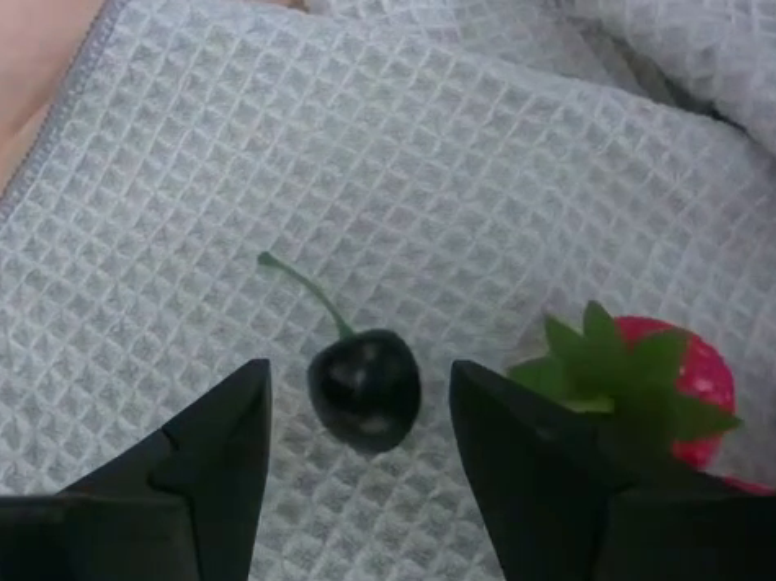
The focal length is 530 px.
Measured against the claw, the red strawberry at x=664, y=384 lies right.
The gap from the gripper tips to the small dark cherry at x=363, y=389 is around 4 mm.
